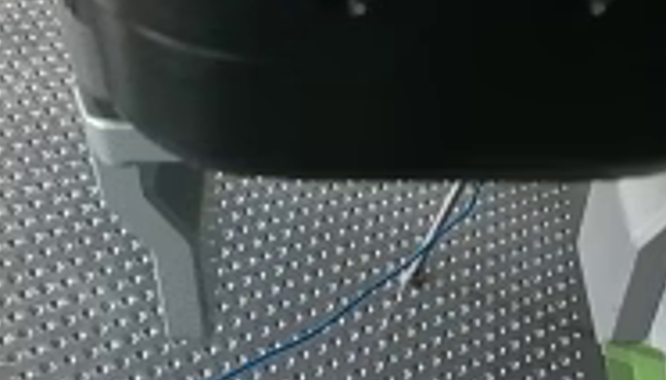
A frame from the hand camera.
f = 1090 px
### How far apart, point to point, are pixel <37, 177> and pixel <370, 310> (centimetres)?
25 centimetres.

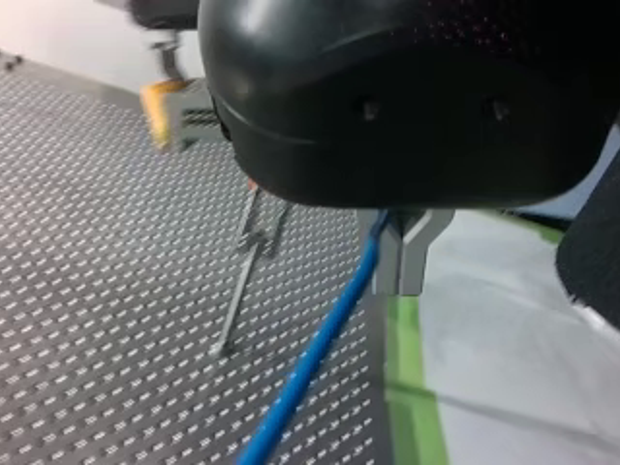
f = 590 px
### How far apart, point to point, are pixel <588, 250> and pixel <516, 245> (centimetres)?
10 centimetres.

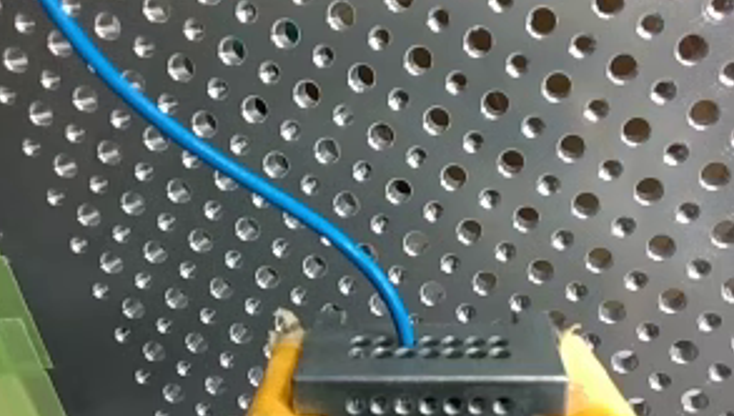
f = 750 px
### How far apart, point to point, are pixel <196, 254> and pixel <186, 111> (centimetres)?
5 centimetres.

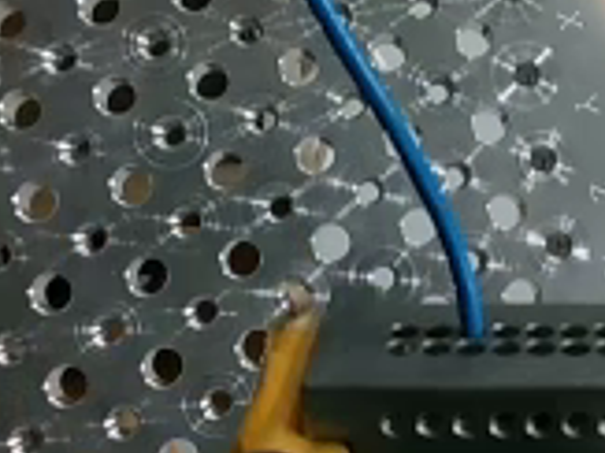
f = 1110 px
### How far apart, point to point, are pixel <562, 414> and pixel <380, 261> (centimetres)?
15 centimetres.

